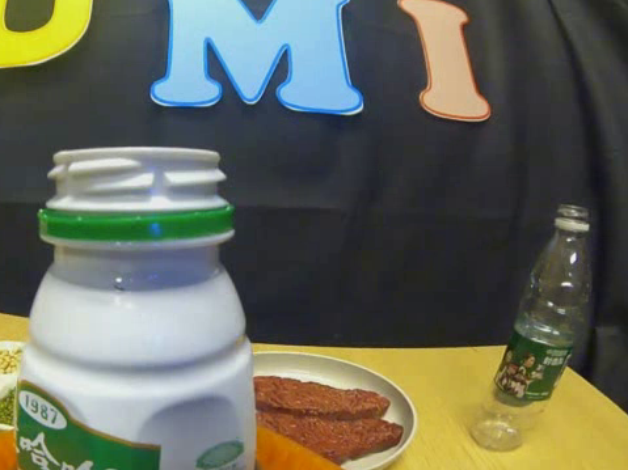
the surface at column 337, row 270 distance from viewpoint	73.7 cm
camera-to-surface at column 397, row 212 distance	74.7 cm
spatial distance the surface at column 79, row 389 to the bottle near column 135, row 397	1.1 cm
